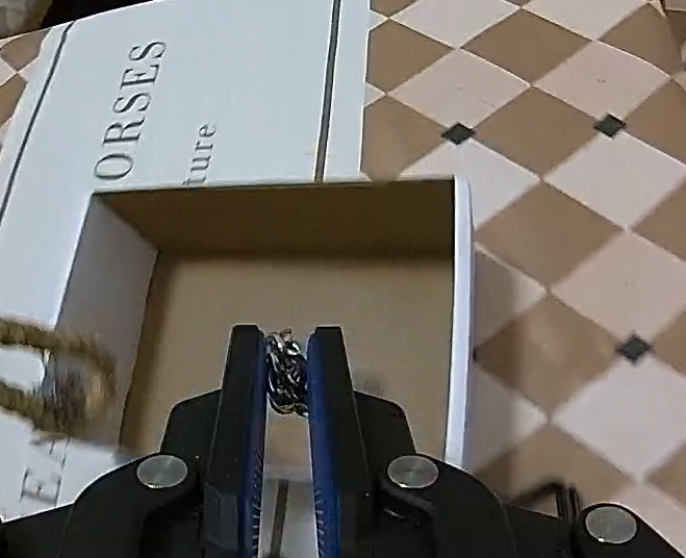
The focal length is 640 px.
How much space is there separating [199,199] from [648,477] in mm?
233

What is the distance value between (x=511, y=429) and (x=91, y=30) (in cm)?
40.2

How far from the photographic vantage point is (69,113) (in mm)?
405

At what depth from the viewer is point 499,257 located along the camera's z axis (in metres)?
0.300

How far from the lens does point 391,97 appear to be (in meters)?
0.348

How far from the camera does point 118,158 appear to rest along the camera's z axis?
37.9 cm

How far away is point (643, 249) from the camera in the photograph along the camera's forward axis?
0.282m

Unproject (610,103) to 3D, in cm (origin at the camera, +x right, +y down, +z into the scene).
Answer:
(14.4, -8.8, 31.3)

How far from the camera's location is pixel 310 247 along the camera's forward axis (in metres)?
0.313

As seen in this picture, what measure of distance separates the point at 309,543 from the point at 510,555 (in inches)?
8.64

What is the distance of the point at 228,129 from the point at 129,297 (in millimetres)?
118

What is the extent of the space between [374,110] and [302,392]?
9.79 inches

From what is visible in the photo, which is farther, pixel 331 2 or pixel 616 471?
pixel 331 2

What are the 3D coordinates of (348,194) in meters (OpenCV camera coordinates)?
(0.002, -0.034, 0.261)

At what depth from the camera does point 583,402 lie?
0.266 metres

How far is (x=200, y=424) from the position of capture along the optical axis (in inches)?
3.88

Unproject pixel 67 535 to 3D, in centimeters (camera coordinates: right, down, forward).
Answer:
(-3.3, 3.3, 7.0)

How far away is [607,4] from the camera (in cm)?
33.5

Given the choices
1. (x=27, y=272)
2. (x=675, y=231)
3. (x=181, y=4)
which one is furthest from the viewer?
(x=181, y=4)

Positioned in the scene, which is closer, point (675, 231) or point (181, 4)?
point (675, 231)

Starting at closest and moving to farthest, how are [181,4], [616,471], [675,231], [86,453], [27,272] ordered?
[616,471]
[675,231]
[86,453]
[27,272]
[181,4]

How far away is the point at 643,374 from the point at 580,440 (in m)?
0.041

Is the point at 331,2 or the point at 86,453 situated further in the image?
the point at 331,2
